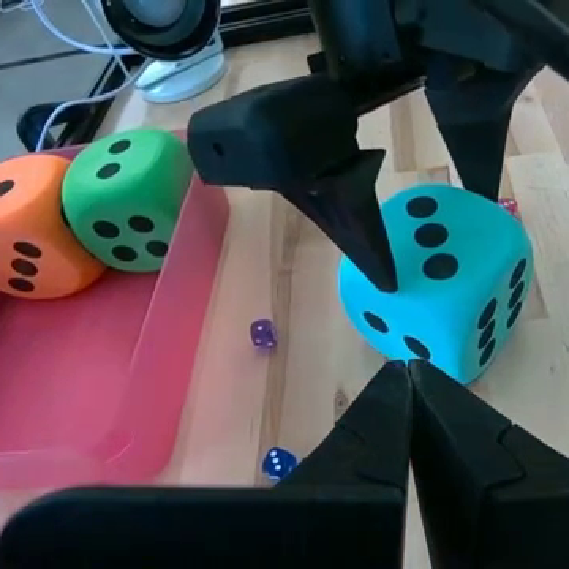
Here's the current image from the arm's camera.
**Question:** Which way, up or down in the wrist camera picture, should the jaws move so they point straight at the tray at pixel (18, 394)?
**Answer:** Down

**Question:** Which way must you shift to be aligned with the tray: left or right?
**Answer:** Left

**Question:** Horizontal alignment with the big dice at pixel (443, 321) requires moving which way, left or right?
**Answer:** Right

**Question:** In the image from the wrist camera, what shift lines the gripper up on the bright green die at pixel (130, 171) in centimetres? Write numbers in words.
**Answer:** Sixteen centimetres left and one centimetre up

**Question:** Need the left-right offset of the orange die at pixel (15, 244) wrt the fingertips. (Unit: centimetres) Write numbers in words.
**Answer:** Twenty-five centimetres left

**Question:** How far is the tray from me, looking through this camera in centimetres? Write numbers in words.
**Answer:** Thirty-four centimetres

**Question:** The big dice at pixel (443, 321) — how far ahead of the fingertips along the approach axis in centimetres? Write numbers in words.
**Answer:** Twelve centimetres

